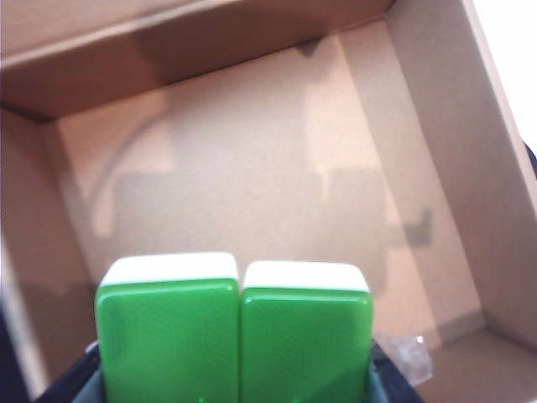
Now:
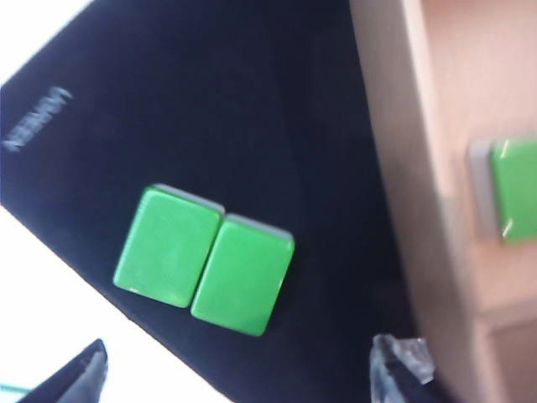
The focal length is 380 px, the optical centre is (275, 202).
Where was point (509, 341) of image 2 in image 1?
out of view
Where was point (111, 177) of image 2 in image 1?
out of view
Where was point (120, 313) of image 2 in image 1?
out of view
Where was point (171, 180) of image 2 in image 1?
out of view
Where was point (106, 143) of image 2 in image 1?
out of view
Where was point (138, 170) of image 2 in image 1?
out of view
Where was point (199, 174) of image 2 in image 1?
out of view
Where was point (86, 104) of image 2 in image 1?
out of view
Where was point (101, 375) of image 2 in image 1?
on the gripper
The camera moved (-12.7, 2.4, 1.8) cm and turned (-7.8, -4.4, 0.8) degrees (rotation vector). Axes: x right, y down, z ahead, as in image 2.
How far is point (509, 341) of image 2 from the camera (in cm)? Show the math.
In image 1: out of view, so can't triangulate
Depth ≈ 19.2 cm
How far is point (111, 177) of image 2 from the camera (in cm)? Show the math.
In image 1: out of view, so can't triangulate
Depth ≈ 17.7 cm
